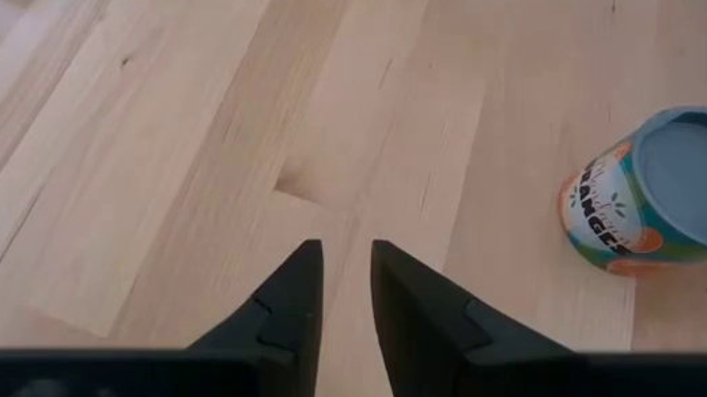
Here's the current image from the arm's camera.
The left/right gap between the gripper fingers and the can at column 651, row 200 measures 0.13 m to the right.
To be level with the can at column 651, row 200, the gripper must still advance 0.07 m.
